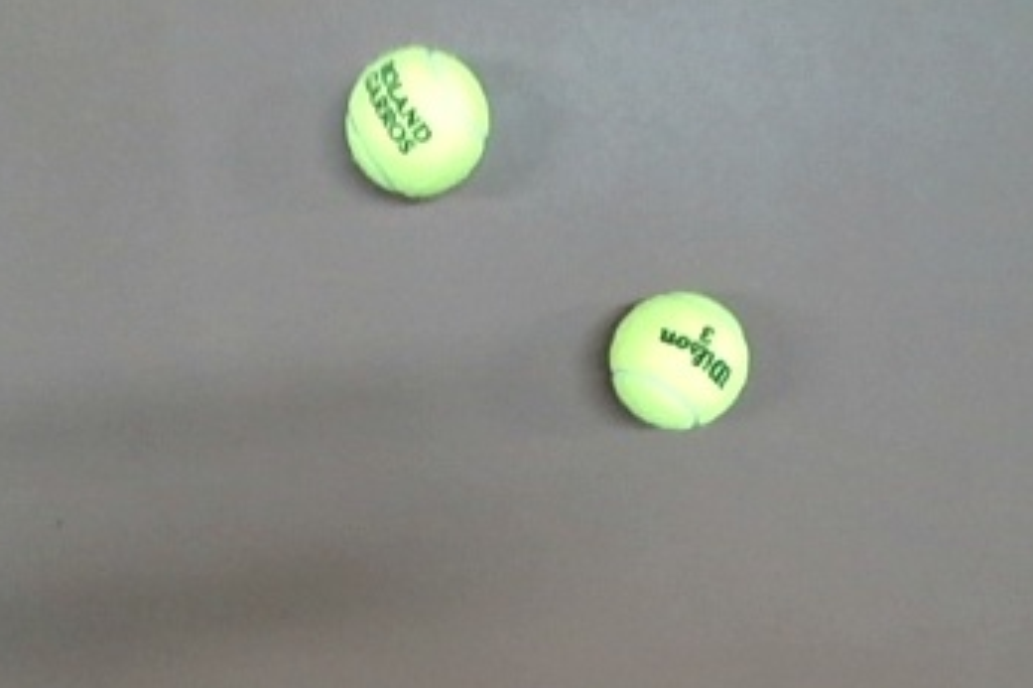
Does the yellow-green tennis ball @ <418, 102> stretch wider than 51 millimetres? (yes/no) yes
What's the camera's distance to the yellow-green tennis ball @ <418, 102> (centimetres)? 52.3 centimetres
